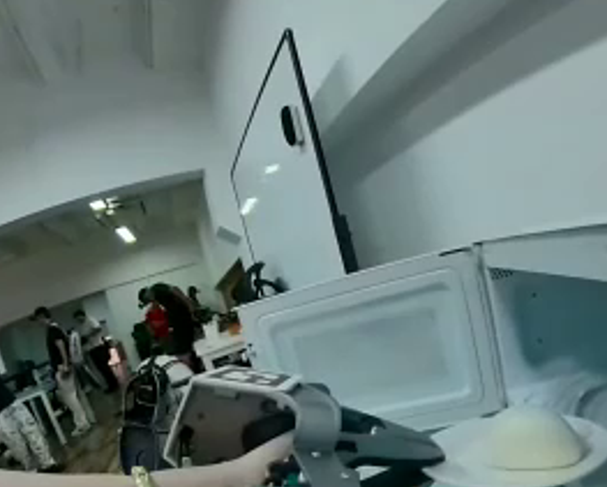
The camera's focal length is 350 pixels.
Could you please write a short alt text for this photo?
A tilted wrist-level view shows a gripper beside an open white appliance, with people in the room behind.
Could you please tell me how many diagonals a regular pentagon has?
A regular pentagon has five diagonals.
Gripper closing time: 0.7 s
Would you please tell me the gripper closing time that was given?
The gripper closing time given is 0.7 s.
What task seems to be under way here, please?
It looks as though something is being put into or taken out of a microwave.
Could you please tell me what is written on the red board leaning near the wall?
The board is white, and no writing is visible.
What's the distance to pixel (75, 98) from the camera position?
275 centimeters
